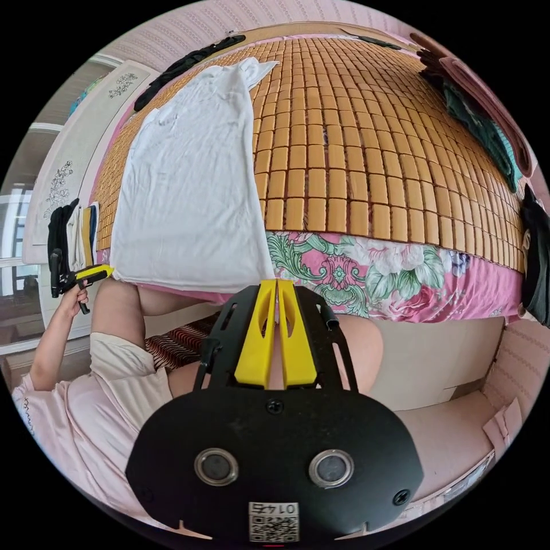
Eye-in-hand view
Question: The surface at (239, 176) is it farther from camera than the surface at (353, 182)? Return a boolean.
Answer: True

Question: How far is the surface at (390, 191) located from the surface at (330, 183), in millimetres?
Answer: 68 mm

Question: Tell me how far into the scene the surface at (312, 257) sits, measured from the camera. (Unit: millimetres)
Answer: 167 mm

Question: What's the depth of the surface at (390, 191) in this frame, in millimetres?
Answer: 132 mm

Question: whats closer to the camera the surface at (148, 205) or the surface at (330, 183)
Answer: The surface at (330, 183)

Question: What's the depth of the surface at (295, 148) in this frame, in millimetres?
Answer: 158 mm

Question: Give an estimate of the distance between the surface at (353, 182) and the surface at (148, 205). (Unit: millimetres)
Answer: 361 mm

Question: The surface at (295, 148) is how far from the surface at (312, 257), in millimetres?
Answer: 139 mm

